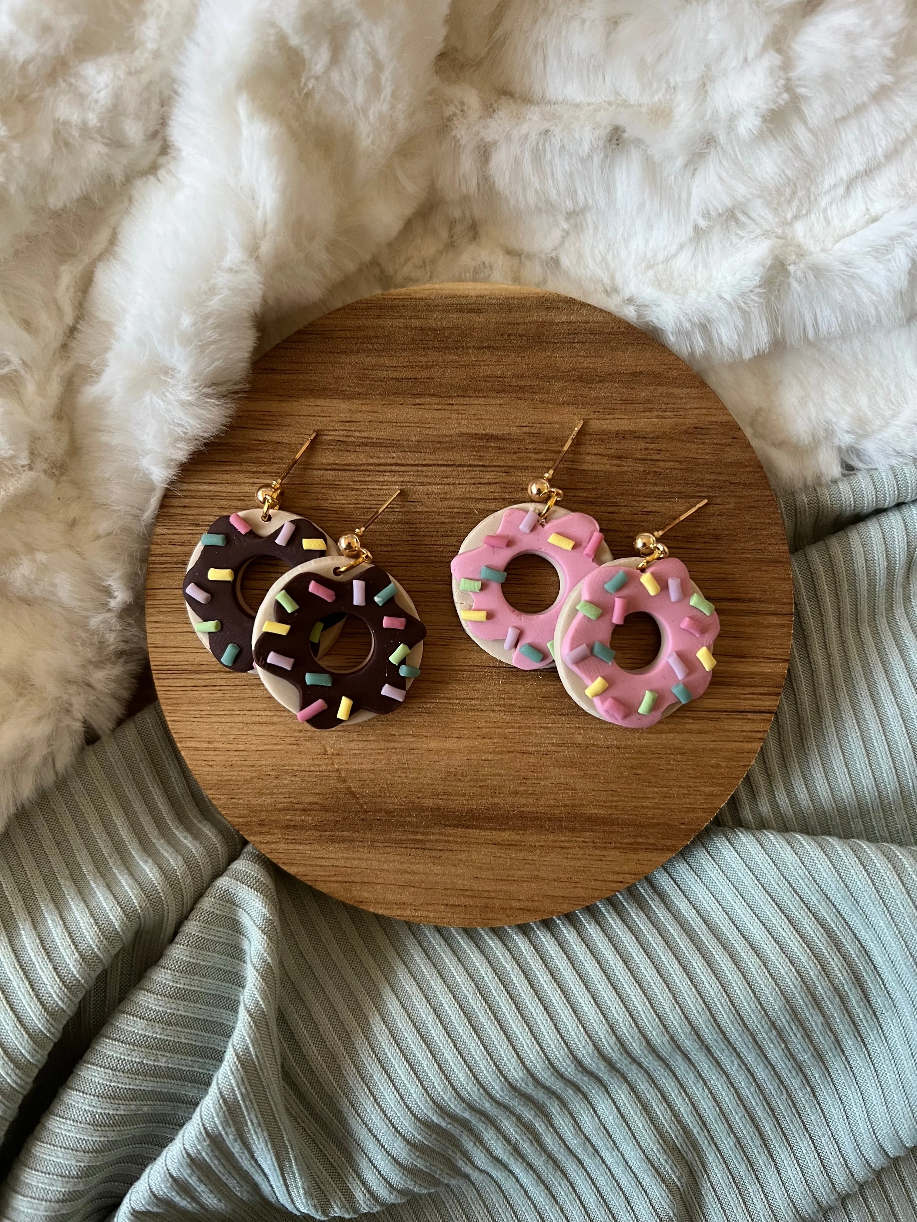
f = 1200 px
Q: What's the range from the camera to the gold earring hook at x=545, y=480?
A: about 0.224 meters
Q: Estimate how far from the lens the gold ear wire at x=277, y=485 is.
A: about 0.225 meters
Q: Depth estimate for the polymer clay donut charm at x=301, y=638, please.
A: about 0.218 meters
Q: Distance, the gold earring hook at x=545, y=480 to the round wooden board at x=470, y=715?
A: about 0.046 meters
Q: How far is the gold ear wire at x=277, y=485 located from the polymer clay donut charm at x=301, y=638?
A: about 0.030 meters
